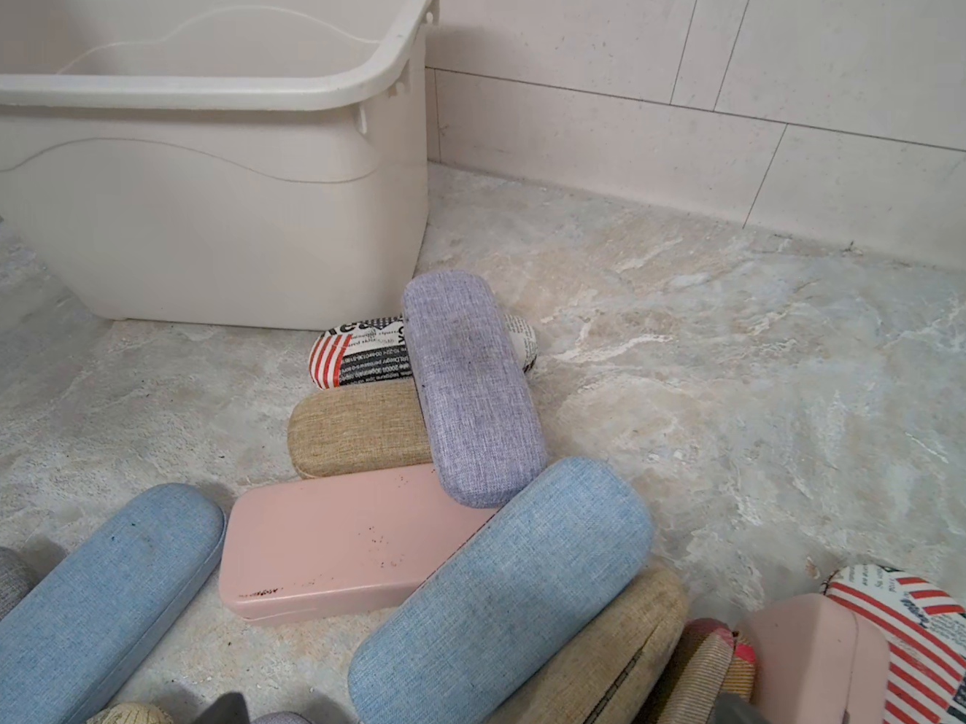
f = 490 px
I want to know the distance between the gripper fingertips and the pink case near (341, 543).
about 19cm
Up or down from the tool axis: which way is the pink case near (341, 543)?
down
